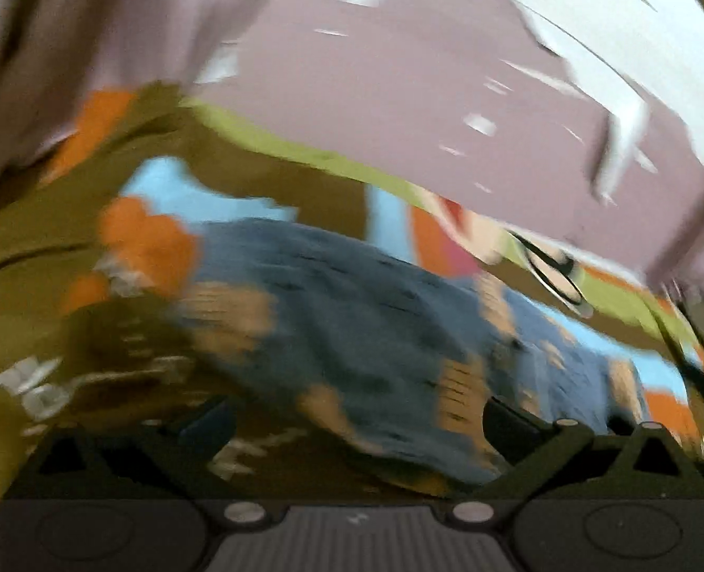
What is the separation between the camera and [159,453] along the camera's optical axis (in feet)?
0.24

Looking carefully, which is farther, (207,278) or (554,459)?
(207,278)

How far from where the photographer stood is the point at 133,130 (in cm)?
29.1

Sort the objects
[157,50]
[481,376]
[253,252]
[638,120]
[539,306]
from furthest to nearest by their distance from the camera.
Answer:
[638,120], [539,306], [157,50], [481,376], [253,252]

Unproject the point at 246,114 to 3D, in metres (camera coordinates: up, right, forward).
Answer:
(0.202, -0.123, 0.419)

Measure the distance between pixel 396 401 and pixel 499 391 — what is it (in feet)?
0.32

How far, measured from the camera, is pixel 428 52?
0.40m

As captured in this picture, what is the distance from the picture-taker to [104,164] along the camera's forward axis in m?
0.27

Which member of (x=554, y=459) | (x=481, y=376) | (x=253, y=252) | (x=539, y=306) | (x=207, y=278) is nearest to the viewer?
(x=554, y=459)

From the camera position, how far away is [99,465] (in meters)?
0.06

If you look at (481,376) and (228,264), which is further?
(481,376)

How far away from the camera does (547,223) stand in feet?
1.92

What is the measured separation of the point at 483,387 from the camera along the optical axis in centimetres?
26.2

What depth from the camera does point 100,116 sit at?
0.28m

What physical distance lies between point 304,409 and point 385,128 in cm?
37.9

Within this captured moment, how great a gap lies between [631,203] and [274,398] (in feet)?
2.31

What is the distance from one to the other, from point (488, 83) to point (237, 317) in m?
0.43

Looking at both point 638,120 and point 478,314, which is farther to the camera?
point 638,120

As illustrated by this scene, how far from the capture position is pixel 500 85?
0.43 m

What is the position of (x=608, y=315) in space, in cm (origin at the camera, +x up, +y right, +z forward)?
(-3.8, 36.1, 46.9)

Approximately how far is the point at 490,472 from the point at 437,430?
0.04 m

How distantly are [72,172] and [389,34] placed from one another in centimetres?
35.2

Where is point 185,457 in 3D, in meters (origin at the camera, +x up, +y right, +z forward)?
(-0.037, -0.036, 0.074)
